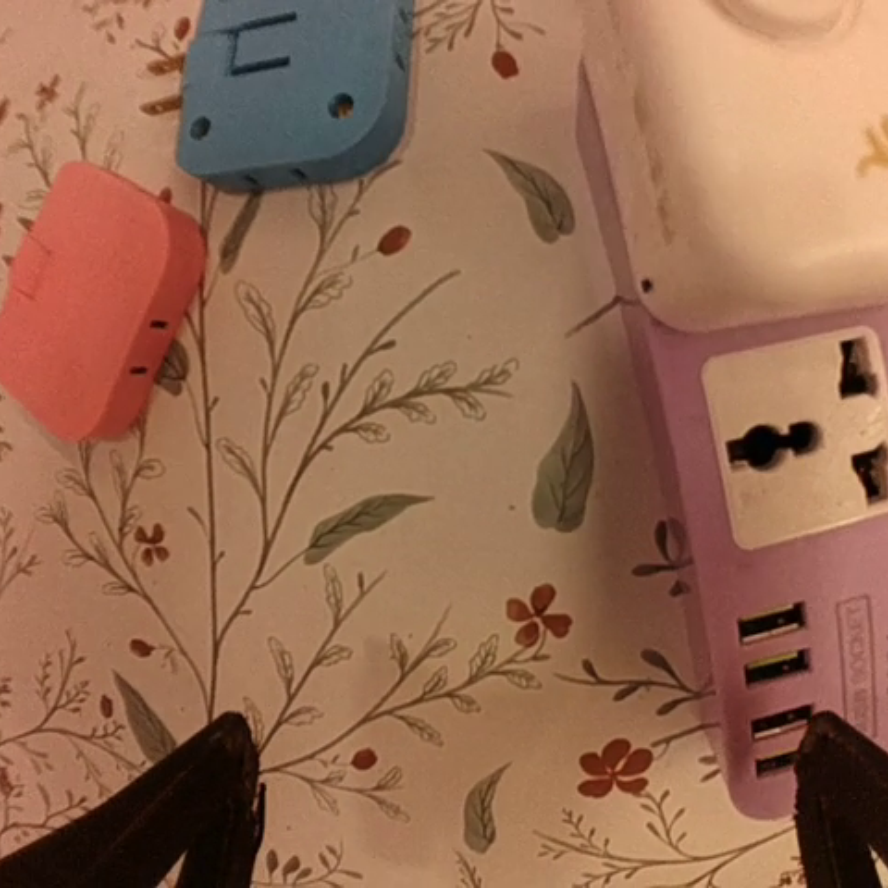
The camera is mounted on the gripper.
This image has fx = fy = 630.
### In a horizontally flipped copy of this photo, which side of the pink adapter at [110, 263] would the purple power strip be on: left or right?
left

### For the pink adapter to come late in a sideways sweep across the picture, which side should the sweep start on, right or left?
right

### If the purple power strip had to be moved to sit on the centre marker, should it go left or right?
left

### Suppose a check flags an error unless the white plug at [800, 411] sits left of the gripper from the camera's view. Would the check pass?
no

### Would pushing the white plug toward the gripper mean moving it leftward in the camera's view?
yes

